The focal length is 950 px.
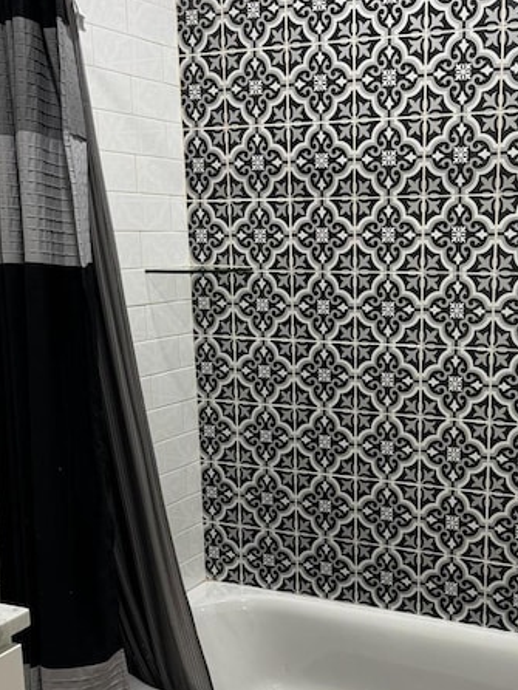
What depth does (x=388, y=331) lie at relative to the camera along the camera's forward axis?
112 inches

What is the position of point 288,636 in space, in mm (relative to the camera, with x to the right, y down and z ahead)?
(95, 951, 3037)

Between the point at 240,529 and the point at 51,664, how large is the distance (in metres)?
0.95

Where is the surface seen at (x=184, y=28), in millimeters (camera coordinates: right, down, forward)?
(-224, -977, 3069)

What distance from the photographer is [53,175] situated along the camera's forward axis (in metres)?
2.34

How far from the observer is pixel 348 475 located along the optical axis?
296 centimetres

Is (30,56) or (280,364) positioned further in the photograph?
(280,364)

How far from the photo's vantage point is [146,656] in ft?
8.37

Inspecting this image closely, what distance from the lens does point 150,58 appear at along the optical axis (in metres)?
2.98

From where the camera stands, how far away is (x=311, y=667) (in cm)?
300

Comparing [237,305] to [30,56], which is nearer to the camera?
[30,56]

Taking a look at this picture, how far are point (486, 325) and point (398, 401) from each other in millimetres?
360

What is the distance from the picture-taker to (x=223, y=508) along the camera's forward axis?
3.21 meters

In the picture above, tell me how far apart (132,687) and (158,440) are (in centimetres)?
79

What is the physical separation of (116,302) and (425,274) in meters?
0.92

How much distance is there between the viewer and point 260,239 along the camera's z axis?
3.01 metres

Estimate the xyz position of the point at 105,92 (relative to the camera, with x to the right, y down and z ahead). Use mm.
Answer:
(-429, -713, 2810)

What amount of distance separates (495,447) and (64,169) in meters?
1.40

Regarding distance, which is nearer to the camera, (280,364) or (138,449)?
(138,449)

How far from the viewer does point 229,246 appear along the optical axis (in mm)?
3069

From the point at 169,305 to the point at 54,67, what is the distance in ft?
3.02
